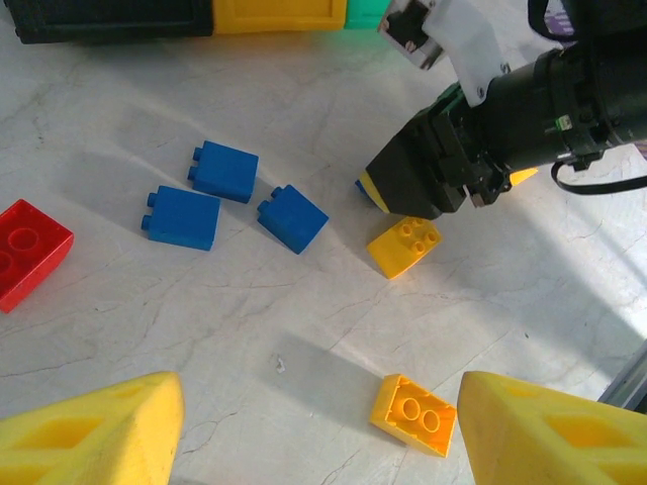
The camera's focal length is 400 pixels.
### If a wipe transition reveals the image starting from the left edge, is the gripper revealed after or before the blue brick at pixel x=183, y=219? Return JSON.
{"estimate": "after"}

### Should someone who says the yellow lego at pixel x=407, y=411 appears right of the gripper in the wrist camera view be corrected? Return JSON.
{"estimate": "no"}

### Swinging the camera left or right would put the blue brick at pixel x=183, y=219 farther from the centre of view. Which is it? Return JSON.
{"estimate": "right"}

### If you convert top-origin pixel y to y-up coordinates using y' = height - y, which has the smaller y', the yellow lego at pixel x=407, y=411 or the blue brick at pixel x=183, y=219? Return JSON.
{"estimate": "the yellow lego"}

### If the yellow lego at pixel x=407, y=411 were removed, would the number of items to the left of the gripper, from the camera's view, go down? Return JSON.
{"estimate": "no"}

